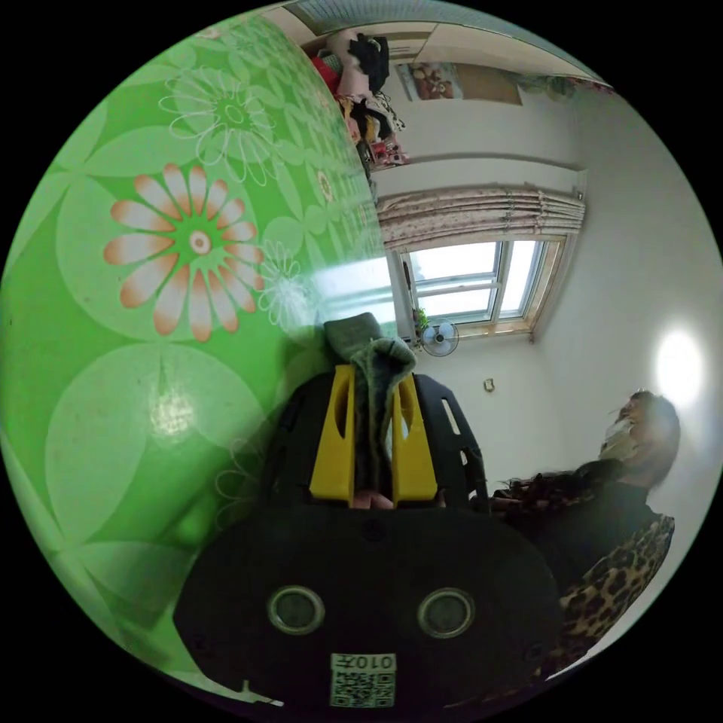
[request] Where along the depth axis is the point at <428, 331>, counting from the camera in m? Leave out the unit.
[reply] 2.8
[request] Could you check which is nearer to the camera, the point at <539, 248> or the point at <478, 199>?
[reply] point at <478, 199>
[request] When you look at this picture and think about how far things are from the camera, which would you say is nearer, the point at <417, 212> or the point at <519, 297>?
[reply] point at <417, 212>
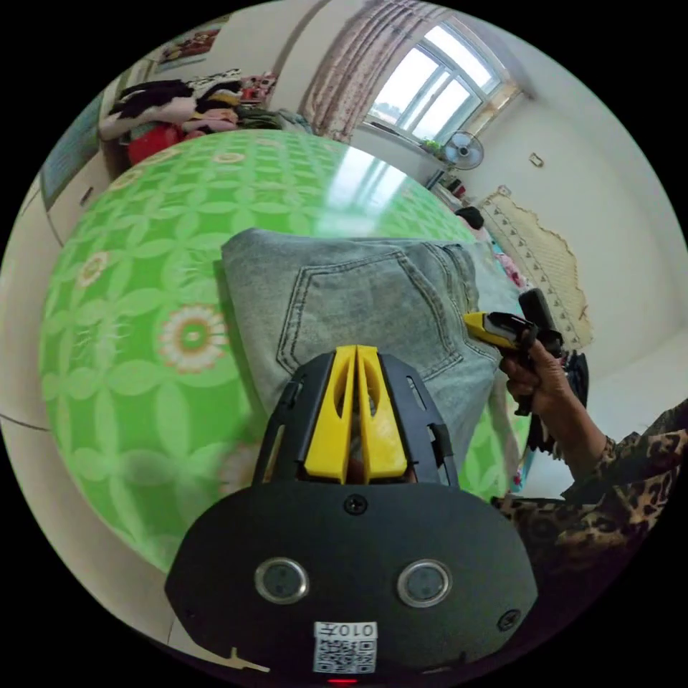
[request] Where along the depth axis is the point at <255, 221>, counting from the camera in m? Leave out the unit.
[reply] 0.2
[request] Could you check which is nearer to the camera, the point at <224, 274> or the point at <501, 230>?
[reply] point at <224, 274>
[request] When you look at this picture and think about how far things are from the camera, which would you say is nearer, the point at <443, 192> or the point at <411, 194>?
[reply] point at <411, 194>
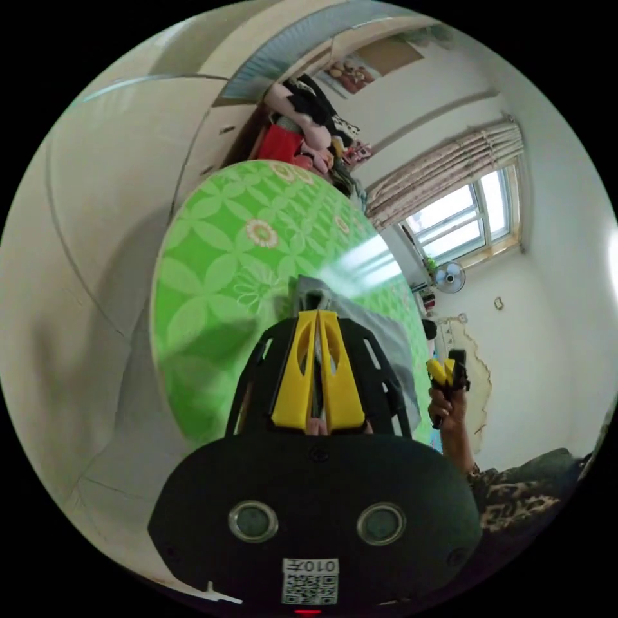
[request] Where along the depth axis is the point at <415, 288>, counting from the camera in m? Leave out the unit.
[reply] 2.8
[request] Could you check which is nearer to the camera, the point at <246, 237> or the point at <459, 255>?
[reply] point at <246, 237>
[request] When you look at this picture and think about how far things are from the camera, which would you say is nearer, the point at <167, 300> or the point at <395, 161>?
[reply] point at <167, 300>
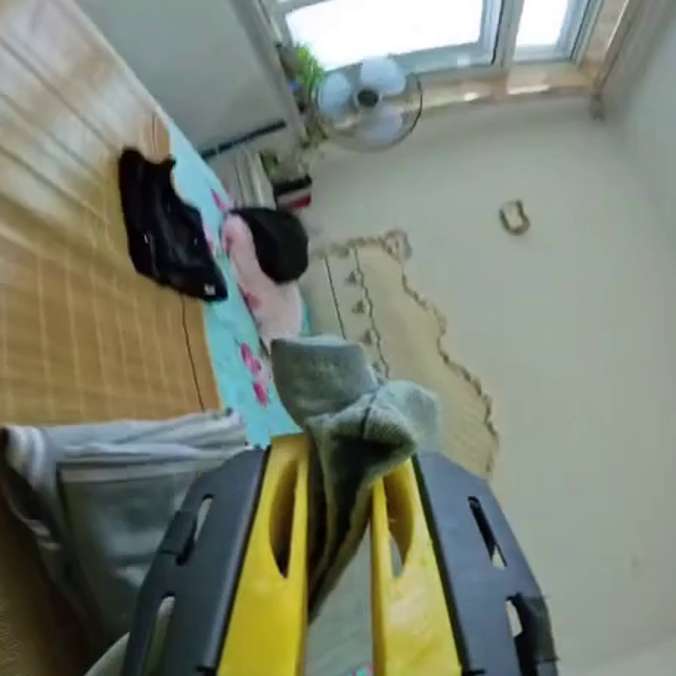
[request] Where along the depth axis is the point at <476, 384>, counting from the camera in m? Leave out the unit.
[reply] 2.2
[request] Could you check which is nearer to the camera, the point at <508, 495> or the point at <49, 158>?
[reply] point at <49, 158>
